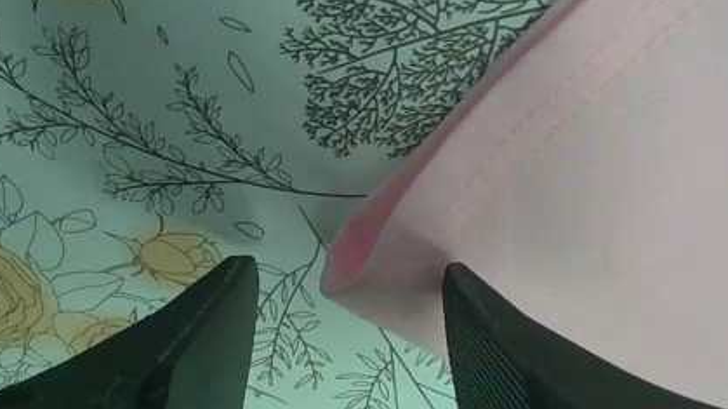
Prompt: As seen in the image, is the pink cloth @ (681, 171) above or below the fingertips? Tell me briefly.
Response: In the image, the pink cloth @ (681, 171) is above the fingertips.

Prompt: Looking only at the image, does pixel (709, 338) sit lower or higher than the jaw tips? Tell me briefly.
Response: Pixel (709, 338) is lower in the image.

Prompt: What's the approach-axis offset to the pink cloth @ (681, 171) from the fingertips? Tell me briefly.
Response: Still 11 millimeters.

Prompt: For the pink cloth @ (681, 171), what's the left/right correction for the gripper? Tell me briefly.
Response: Probably 69 millimeters to the right.

